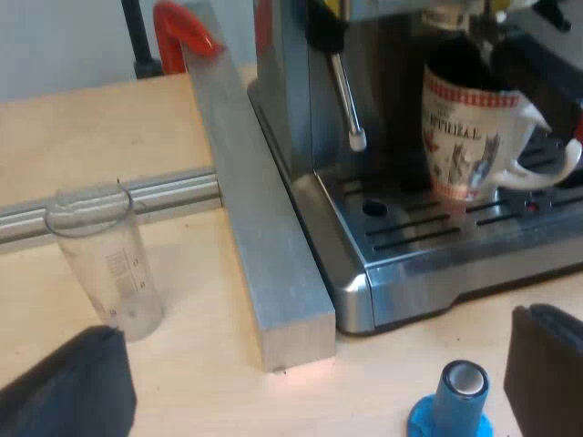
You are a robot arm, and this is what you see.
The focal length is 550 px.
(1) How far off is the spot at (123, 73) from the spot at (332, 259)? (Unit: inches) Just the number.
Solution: 32.6
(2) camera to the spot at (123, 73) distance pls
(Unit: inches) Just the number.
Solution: 41.3
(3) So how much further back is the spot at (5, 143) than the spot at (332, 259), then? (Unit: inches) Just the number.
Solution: 8.5
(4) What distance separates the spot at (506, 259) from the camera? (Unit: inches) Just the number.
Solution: 15.0
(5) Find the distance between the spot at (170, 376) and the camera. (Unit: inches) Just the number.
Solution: 14.6
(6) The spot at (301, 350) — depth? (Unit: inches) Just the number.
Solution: 14.2
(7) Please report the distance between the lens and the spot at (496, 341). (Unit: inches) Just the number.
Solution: 15.0
